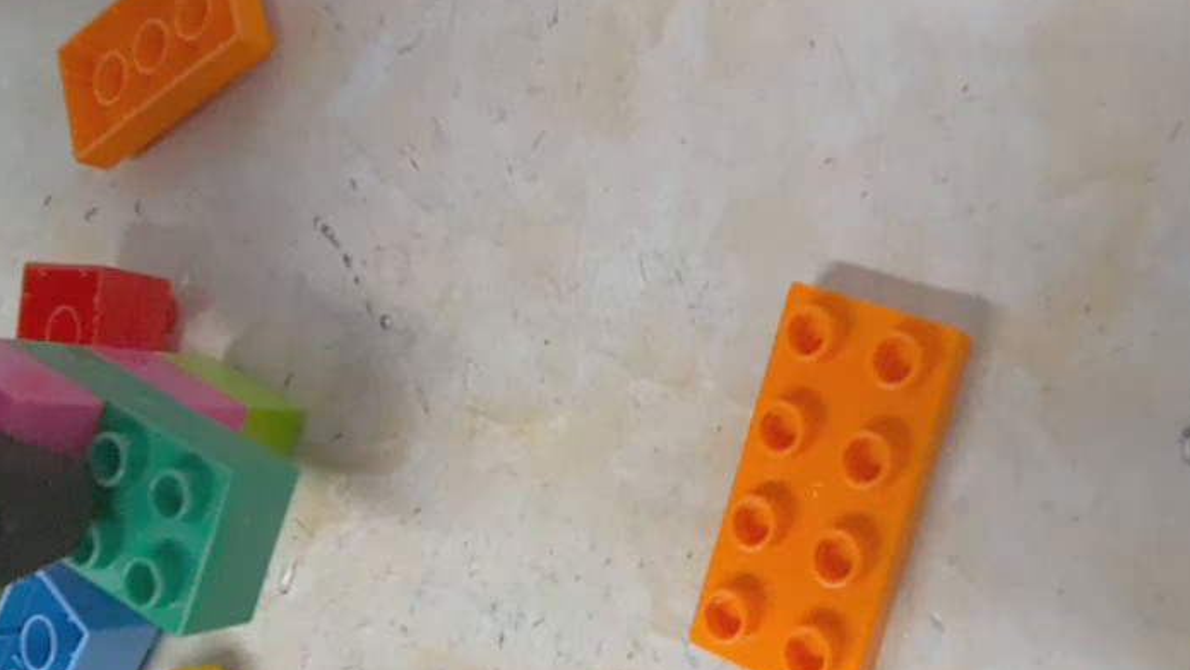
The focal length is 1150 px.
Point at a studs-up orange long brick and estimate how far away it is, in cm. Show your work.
Location: (860, 382)
Edges: (739, 472), (913, 525)
Size in pixels = sqrt((913 - 739)^2 + (525 - 472)^2) = 182 px
Physical size ≈ 3.1 cm
Distance = focal length * physical size / size in pixels = 1150 * 3.1 / 182 = 19.6 cm
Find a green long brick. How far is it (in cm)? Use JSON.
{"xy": [199, 497], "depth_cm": 20.1}
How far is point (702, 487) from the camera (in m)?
0.22
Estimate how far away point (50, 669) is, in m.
0.27
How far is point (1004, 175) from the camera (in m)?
0.19
